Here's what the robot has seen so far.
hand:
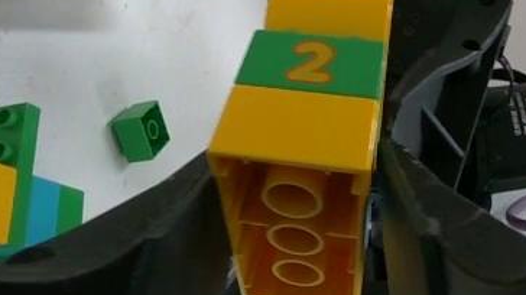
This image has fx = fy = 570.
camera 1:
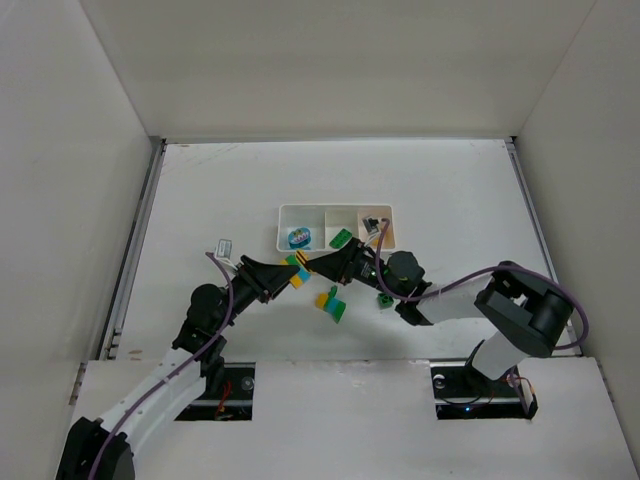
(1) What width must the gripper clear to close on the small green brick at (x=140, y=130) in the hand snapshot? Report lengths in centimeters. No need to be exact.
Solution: roughly 3 cm
